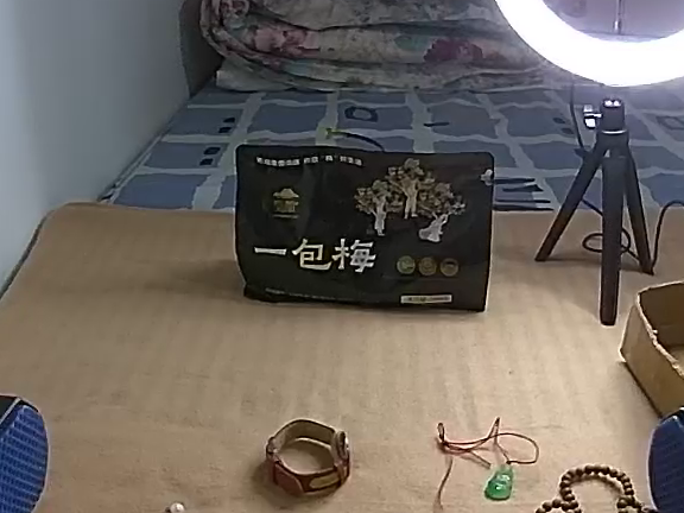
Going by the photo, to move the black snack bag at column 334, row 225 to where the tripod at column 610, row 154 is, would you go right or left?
right
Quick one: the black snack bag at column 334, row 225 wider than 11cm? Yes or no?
yes
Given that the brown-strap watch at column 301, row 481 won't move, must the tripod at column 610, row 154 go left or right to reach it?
left
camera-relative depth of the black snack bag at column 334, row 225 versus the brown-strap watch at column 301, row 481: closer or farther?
farther
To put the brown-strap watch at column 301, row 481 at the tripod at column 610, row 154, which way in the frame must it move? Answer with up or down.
up
